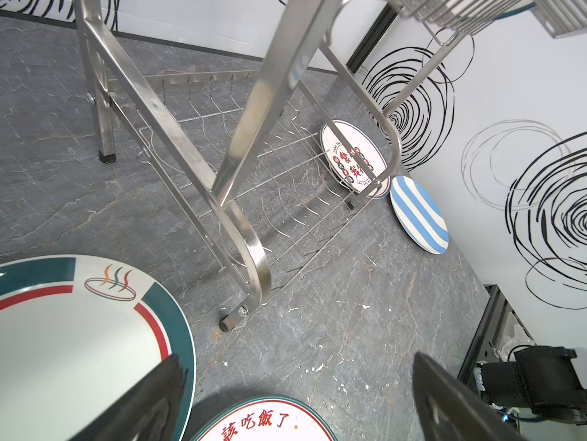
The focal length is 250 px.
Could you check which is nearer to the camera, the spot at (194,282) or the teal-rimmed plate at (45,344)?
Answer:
The teal-rimmed plate at (45,344) sits closer.
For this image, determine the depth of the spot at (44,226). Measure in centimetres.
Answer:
23.8 cm.
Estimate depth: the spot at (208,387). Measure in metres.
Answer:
It's roughly 0.244 m from the lens.
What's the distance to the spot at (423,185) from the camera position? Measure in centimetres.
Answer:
It's about 72.6 cm away.
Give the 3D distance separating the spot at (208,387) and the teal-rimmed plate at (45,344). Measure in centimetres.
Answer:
13.7 cm or so.
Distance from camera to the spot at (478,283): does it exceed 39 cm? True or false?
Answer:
True.
